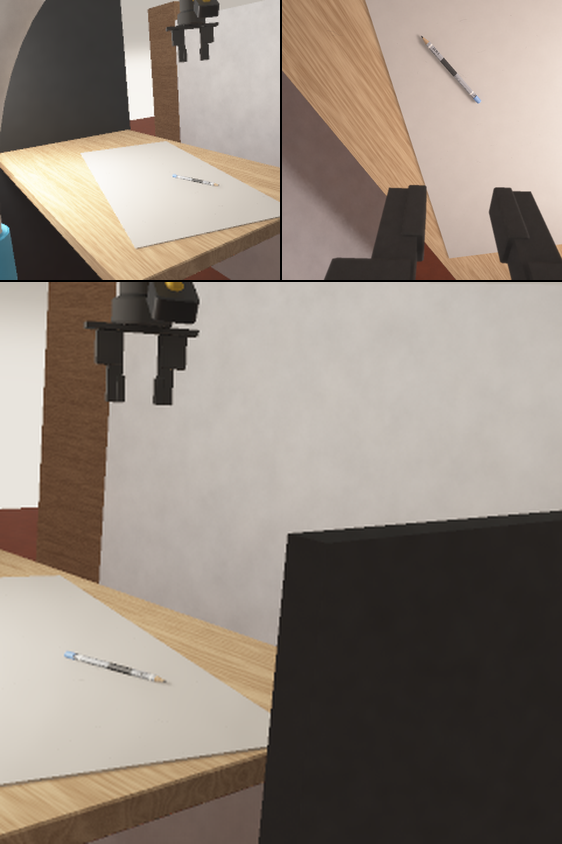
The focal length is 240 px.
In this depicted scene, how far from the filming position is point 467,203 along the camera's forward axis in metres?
0.464

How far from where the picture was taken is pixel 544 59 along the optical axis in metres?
0.323

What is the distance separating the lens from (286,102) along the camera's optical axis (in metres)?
0.751

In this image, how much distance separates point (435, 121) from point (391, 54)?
0.389 ft

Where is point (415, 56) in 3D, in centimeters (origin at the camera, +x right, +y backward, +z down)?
(-0.8, -33.6, -11.7)

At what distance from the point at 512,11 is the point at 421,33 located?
120mm

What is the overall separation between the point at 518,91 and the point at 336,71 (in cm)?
27.0

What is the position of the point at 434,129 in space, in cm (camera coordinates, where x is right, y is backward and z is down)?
(2.1, -38.9, -1.8)

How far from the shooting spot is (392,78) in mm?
354

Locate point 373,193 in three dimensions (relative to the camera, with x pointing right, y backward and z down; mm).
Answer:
(-189, -948, 211)

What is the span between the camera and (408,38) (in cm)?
32.5

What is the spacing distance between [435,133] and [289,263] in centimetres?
46.0

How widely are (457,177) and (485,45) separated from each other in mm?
229

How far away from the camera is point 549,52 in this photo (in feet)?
1.042

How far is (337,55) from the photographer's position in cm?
34.7

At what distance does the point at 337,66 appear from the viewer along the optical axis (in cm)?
35.4

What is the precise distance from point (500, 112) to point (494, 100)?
23 millimetres

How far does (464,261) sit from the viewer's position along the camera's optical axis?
0.556 metres
